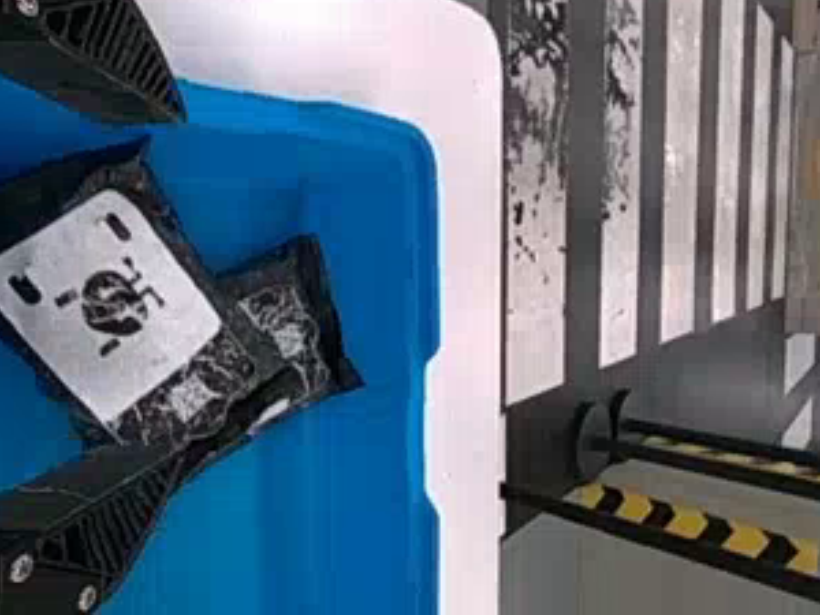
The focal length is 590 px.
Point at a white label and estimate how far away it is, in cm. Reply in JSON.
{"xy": [91, 291], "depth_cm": 19.9}
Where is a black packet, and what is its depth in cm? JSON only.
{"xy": [107, 329], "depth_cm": 20.2}
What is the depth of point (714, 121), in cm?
354.8
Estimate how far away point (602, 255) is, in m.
2.452
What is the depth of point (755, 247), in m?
4.523
